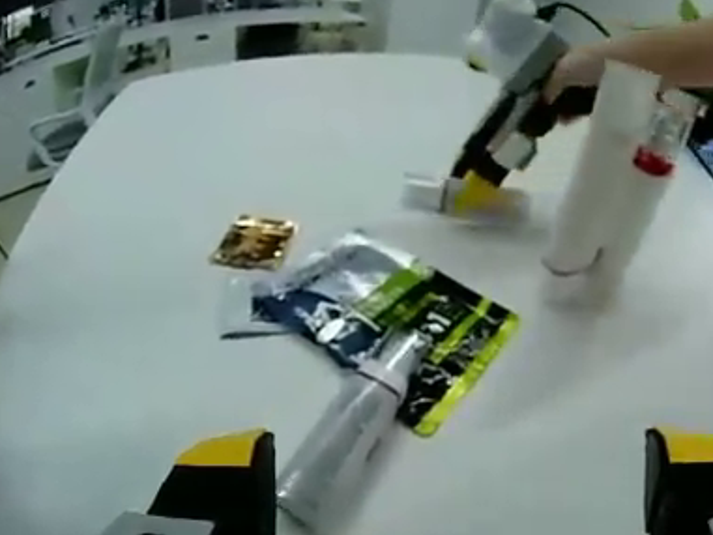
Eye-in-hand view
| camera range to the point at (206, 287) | 29 cm |
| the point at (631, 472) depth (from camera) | 17 cm |
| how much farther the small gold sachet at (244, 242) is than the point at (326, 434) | 16 cm |
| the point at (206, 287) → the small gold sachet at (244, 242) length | 6 cm |
